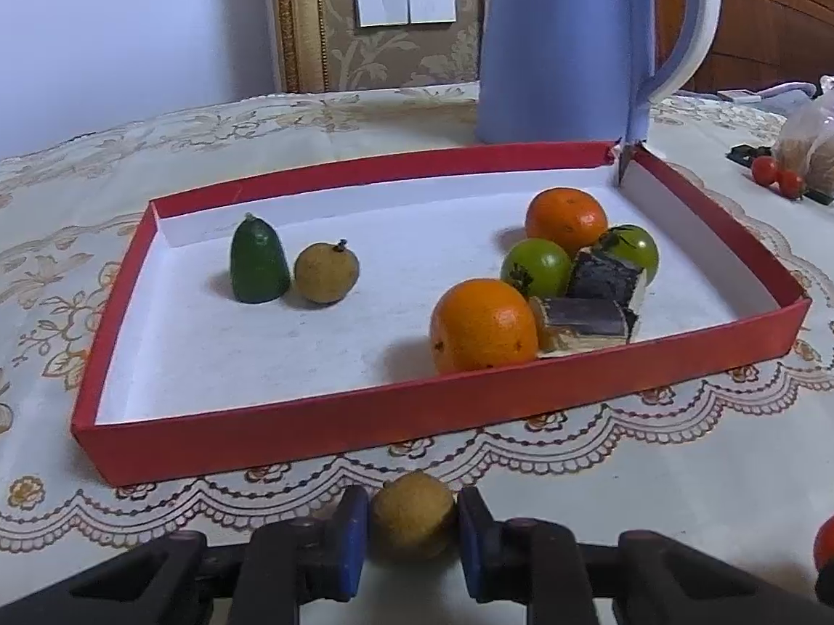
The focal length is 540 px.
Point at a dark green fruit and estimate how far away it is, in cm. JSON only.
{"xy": [257, 268], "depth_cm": 24.7}
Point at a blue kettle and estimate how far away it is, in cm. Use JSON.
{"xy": [568, 39], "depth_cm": 33.0}
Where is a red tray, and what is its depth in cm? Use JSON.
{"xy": [197, 380], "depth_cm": 21.9}
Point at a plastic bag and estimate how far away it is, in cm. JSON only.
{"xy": [830, 141], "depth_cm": 32.7}
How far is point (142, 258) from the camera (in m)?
0.26
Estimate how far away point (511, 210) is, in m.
0.32
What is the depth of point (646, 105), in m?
0.36
